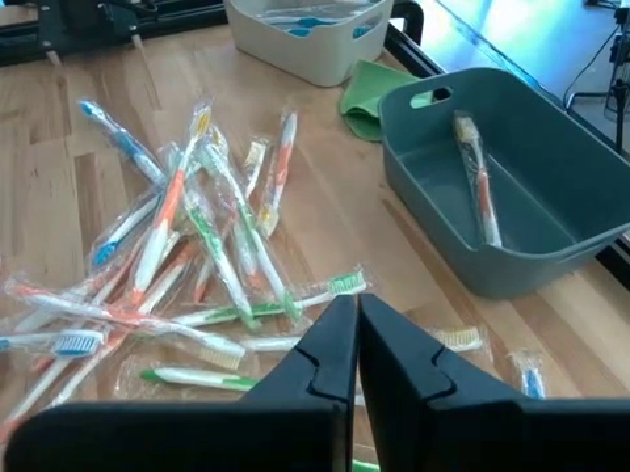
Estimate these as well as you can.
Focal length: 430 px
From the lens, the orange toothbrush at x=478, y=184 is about 0.386 m away.
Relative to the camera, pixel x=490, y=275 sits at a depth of 0.304 m.
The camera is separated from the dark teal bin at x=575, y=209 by 0.359 m.
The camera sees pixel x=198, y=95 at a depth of 0.511 m.
